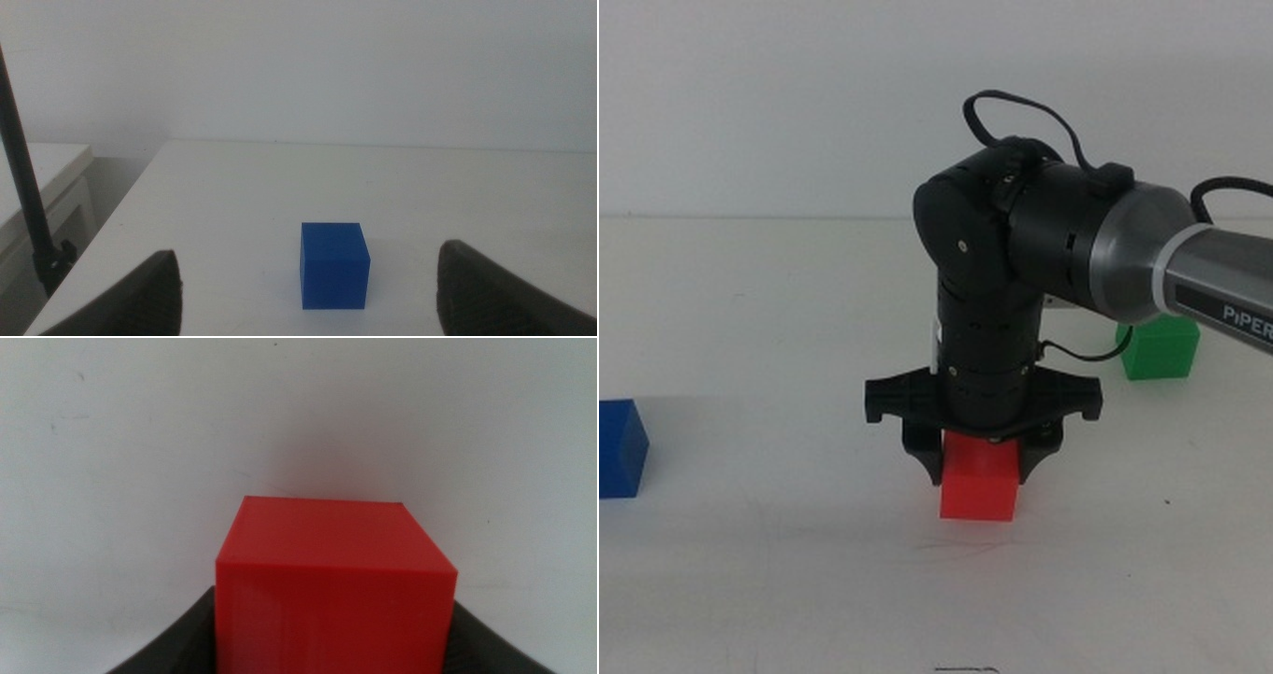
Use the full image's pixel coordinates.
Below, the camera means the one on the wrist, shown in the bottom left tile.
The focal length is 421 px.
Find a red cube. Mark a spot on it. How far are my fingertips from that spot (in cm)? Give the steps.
Where the fingertips would meet: pixel (318, 621), depth ≈ 11.9 cm
Red cube: pixel (332, 585), depth ≈ 8.4 cm
Ahead = object depth − fingertip depth = 8.4 − 11.9 = -3.5 cm
Right of the fingertips ≈ 0.1 cm
Down from the fingertips ≈ -1.7 cm
Total distance = √(ahead² + right² + down²) = √((-3.5)² + 0.1² + (-1.7)²) = 3.9 cm
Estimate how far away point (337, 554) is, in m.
0.09
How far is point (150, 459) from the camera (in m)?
0.14
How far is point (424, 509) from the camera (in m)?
0.14
